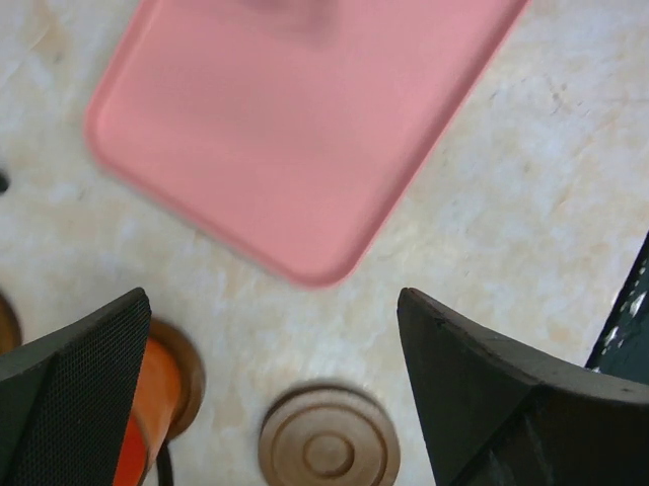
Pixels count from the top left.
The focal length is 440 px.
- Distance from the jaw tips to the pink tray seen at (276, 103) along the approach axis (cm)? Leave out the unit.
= 19.2
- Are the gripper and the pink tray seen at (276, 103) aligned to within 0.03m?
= no
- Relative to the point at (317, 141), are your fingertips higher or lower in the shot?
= lower
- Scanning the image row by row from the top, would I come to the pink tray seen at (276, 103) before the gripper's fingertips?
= yes
